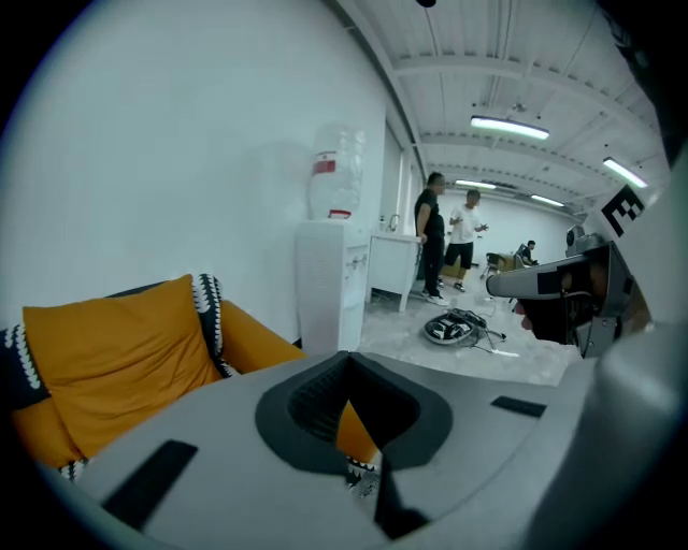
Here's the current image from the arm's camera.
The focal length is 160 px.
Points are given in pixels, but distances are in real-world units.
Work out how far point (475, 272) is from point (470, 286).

about 1.73 m

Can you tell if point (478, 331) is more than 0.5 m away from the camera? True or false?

true

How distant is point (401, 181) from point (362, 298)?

about 2.99 m

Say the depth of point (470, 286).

about 2.68 m

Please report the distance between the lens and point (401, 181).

about 2.91 m

